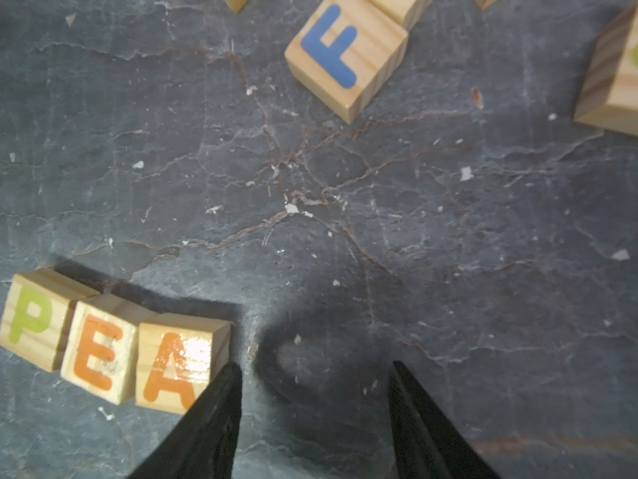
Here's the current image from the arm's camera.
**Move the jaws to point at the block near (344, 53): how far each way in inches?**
right: 0.3, up: 3.8

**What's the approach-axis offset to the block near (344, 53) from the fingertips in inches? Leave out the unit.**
1.6

